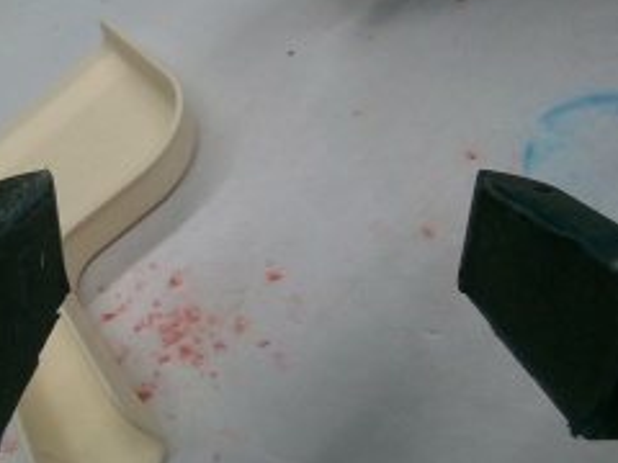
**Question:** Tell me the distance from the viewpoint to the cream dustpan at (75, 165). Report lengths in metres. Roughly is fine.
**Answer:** About 0.21 metres

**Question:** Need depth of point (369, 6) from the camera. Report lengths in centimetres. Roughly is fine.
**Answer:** About 22 centimetres

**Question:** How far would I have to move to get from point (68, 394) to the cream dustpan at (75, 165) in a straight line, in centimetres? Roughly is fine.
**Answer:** About 9 centimetres

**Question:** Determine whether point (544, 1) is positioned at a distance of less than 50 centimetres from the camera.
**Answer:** Yes

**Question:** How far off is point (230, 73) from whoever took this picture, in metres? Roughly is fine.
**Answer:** About 0.22 metres

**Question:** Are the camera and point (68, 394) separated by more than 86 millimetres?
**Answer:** Yes

